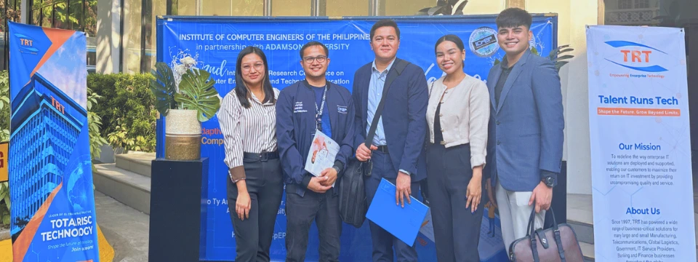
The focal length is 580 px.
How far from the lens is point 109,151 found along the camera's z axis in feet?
30.0

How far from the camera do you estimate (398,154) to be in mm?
3545

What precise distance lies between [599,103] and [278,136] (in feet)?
6.27

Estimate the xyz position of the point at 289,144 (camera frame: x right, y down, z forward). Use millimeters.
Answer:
(-362, 81, 3479)

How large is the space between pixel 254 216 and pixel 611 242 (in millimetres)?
2125

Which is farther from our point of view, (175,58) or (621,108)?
(175,58)

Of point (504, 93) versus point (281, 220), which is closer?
point (504, 93)

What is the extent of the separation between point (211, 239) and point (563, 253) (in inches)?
96.9

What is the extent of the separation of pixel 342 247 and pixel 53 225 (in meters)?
1.91

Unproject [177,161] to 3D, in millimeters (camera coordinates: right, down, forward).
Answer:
(-1084, 195, 3633)

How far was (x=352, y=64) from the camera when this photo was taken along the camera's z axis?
4.16 metres

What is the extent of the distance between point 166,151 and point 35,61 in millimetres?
921

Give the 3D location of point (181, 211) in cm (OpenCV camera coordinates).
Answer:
(-106, 51, 364)

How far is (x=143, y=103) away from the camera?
893 cm

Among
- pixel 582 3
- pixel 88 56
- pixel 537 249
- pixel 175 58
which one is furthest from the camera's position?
pixel 88 56

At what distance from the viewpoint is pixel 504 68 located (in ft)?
11.5

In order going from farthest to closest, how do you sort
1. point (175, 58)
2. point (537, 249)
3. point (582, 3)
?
point (582, 3)
point (175, 58)
point (537, 249)

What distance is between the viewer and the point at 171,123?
372 centimetres

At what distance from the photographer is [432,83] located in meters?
3.75

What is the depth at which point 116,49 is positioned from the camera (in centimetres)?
1045

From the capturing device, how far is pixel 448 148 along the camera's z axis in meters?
3.47

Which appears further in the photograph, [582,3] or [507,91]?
[582,3]

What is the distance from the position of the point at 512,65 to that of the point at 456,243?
3.69ft
